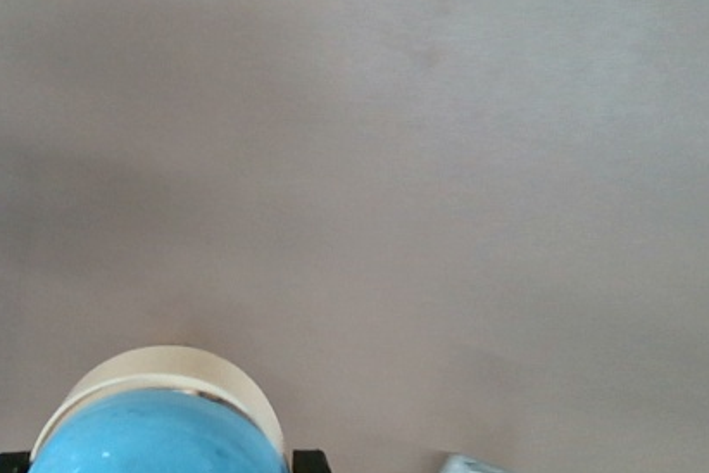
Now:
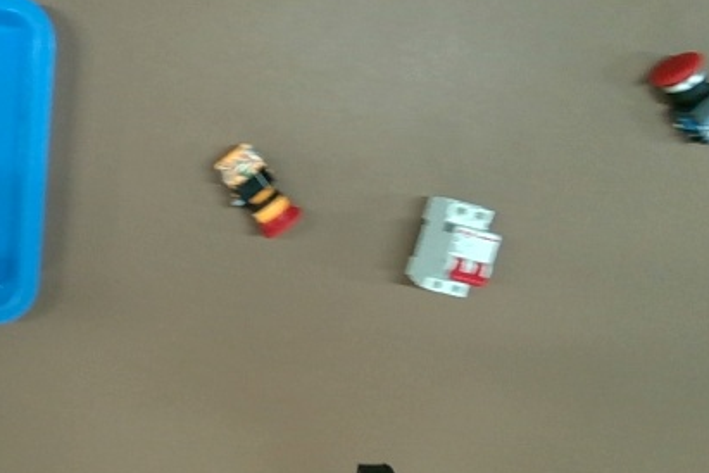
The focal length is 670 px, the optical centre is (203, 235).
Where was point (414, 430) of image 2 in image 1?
out of view
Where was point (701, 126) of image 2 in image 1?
out of view
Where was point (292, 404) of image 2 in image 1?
out of view
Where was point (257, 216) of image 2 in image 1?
hidden
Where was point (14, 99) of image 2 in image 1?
out of view
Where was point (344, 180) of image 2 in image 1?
[326, 412]
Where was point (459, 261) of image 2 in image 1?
out of view
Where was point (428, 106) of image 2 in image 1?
[470, 333]
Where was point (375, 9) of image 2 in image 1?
[406, 186]
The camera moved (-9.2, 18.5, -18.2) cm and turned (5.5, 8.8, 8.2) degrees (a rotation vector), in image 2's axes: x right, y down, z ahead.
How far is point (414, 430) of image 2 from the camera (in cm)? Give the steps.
In image 1: out of view, so can't triangulate
Estimated depth ≈ 63.2 cm
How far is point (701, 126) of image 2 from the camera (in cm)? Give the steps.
In image 1: out of view, so can't triangulate
Estimated depth ≈ 56.1 cm
